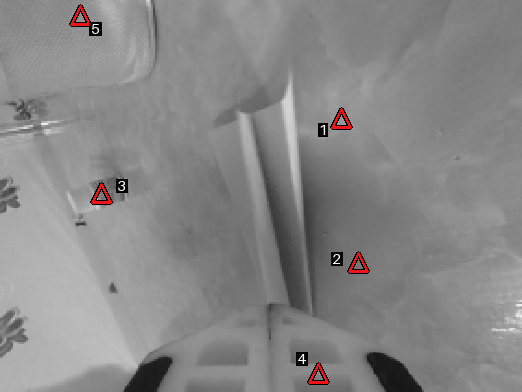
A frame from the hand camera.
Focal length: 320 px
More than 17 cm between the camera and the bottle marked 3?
Yes.
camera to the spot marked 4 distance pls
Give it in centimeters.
6 cm.
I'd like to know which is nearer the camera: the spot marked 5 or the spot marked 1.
The spot marked 1.
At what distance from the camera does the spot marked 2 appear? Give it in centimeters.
12 cm.
